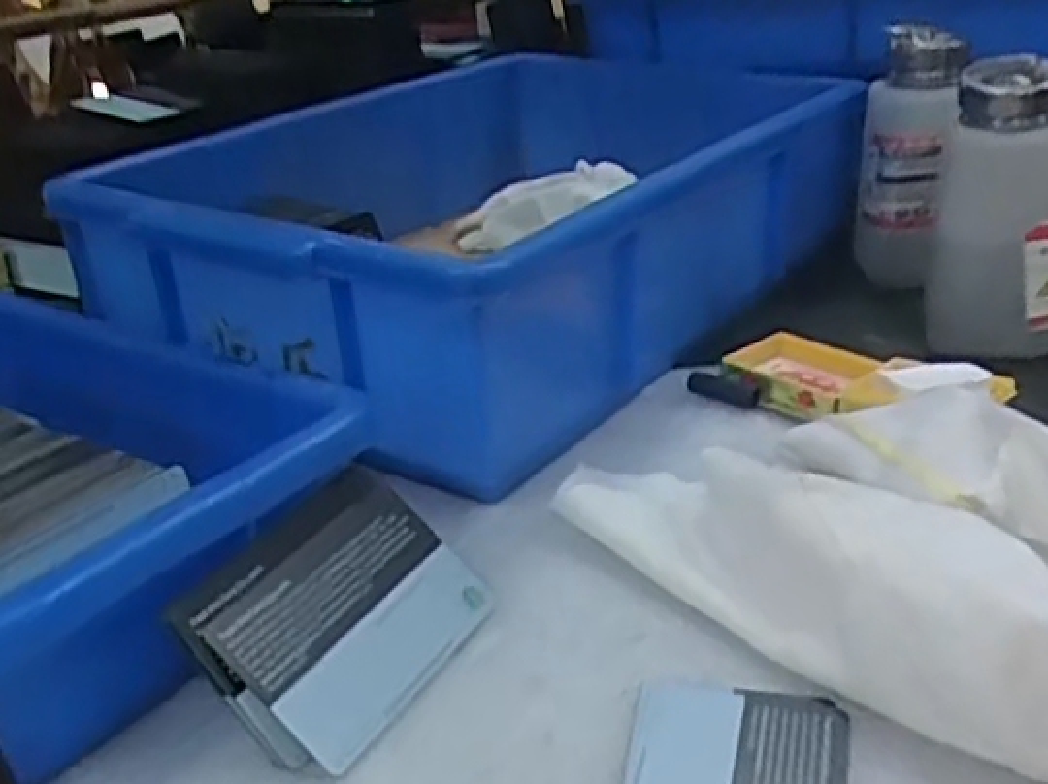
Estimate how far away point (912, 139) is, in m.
0.546
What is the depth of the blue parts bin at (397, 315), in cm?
55.7
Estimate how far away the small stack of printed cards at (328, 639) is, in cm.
32.5
